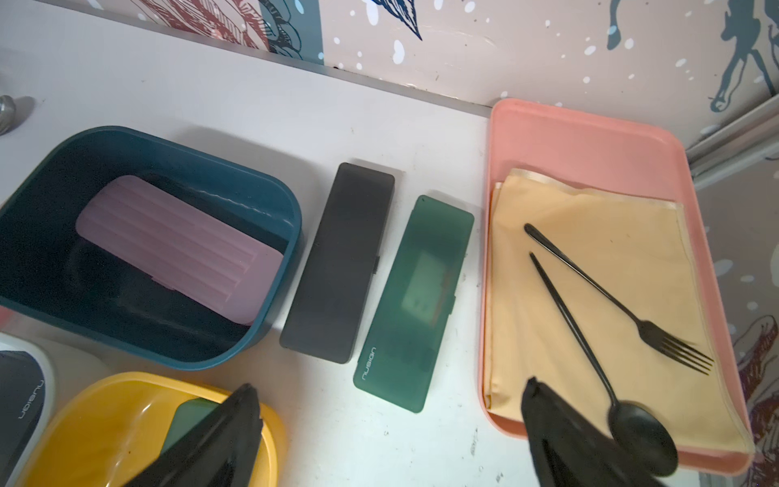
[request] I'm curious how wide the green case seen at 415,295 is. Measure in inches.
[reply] 2.7
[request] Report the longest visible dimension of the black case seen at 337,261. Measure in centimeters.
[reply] 19.4
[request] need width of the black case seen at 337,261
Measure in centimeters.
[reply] 7.0
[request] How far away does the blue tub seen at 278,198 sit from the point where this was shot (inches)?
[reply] 10.9
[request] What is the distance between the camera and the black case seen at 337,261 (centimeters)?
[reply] 28.0
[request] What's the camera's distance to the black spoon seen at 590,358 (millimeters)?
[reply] 281
